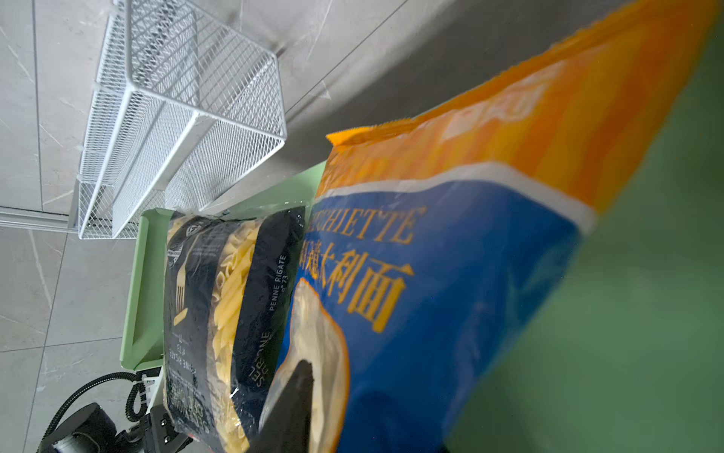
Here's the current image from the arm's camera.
Relative to my fingertips, how far to the side is the penne bag at (x=232, y=261)? Answer: Left: 9.4 cm.
Along the direction of approach, how far does the penne bag at (x=232, y=261) lie ahead of the tips? Answer: ~11.8 cm.
